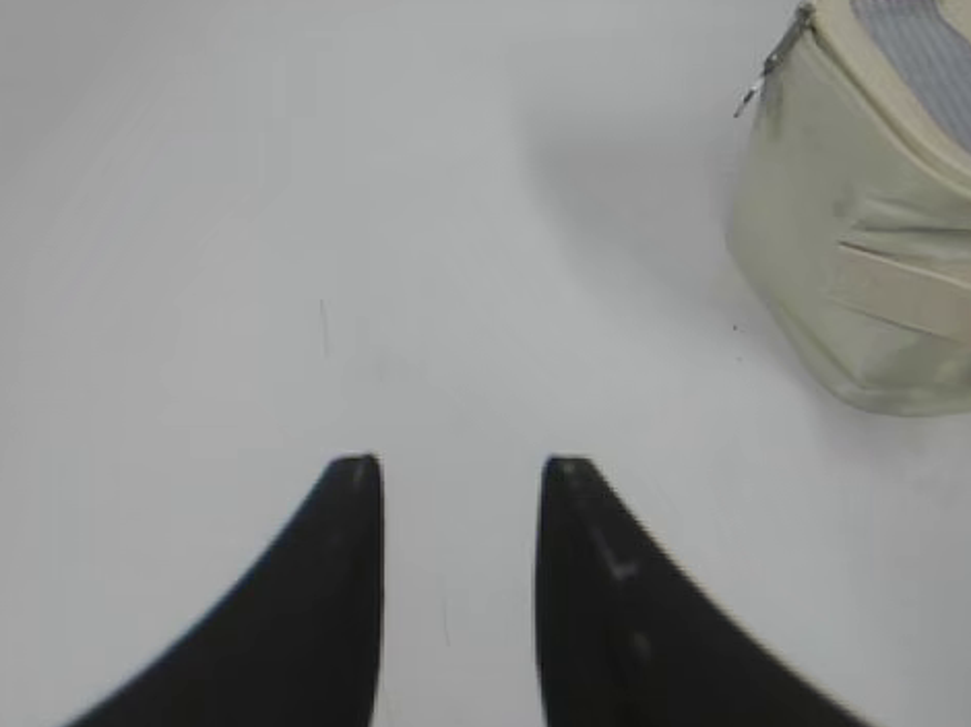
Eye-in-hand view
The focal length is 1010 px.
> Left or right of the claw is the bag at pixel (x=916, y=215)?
Right for the bag at pixel (x=916, y=215).
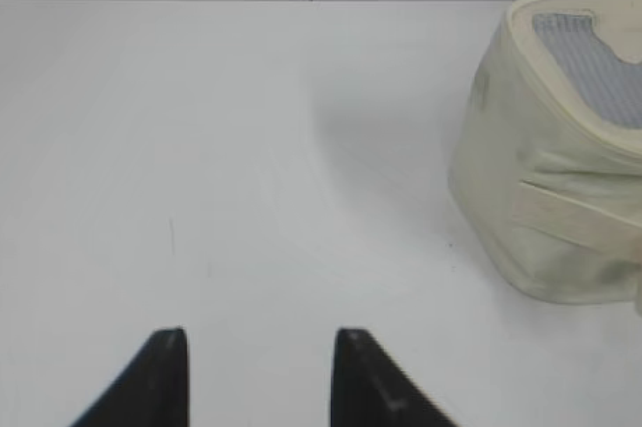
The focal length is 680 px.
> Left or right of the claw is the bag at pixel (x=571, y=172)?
Right for the bag at pixel (x=571, y=172).
